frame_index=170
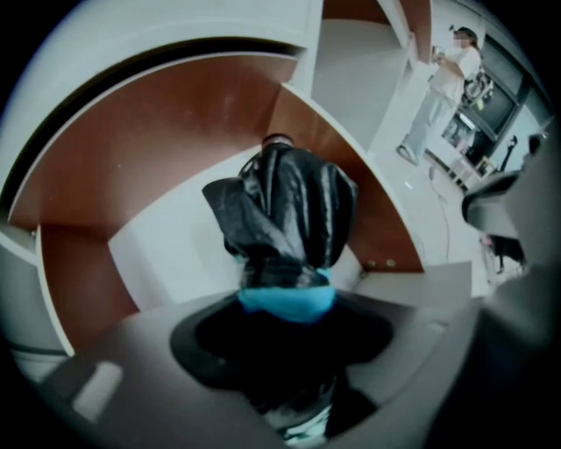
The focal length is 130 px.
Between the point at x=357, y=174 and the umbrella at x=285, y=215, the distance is 9 cm.
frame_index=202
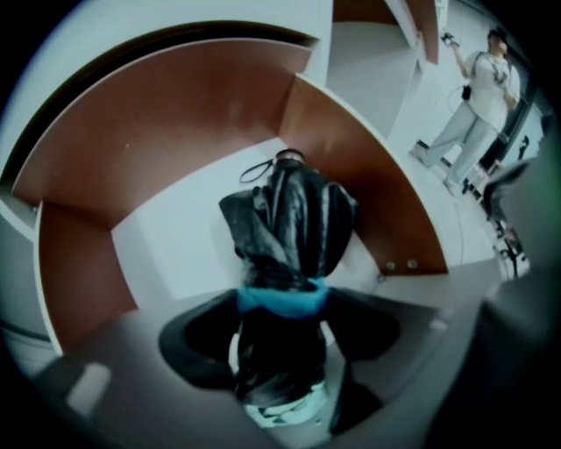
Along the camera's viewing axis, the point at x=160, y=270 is 10 cm out.
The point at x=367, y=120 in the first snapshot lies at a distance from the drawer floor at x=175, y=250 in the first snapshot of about 70 cm.
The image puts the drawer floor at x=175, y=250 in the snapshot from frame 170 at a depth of 12 cm.
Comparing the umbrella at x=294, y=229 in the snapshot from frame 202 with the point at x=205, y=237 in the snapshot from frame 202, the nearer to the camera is the umbrella at x=294, y=229 in the snapshot from frame 202.
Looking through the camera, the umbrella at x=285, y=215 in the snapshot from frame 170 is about 8 cm away.
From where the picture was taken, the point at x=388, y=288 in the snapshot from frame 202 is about 13 cm away.
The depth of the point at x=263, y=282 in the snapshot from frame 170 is 7 cm.
